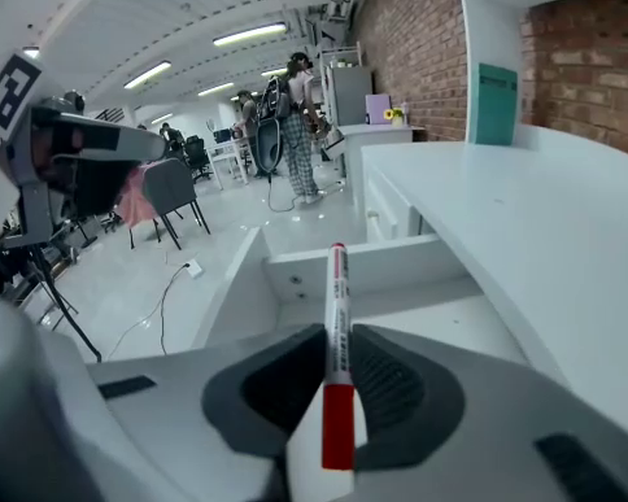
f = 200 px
Input: If I'm looking through this camera, how far away is point (262, 204), in metres? Round it.
Output: 2.4 m
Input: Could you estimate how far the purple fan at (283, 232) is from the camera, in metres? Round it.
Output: I can't find the purple fan in this picture.
Input: Can the camera see the teal box right now? (Y/N)
Output: Y
Input: Locate an open white drawer with one point.
Output: (366, 265)
